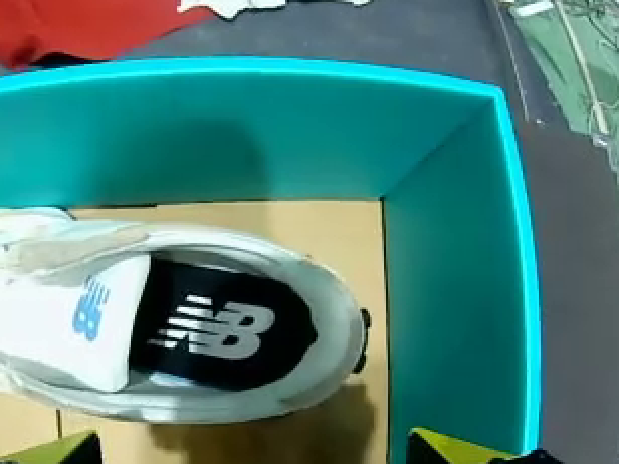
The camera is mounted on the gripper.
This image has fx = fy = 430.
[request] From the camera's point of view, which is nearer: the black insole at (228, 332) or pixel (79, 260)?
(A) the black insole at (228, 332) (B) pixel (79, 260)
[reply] B
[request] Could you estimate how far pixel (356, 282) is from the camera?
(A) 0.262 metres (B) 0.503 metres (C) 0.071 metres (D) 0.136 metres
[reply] A
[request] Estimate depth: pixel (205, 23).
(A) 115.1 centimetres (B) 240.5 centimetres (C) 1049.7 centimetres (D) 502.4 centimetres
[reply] A
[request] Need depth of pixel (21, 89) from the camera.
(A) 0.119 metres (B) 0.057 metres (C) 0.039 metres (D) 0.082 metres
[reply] A
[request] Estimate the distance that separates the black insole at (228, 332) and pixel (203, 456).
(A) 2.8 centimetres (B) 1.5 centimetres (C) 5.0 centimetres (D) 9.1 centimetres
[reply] D
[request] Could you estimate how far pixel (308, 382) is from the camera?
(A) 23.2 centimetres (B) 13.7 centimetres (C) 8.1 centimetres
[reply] B
